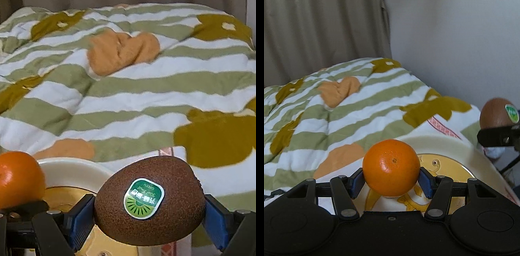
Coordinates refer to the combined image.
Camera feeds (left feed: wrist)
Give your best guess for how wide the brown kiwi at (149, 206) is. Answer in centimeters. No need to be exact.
About 5 centimeters.
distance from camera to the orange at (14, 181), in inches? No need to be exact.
Close to 8 inches.
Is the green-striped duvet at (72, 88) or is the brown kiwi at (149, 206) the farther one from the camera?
The green-striped duvet is the farther one.
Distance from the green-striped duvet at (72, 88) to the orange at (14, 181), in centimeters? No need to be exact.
Around 50 centimeters.
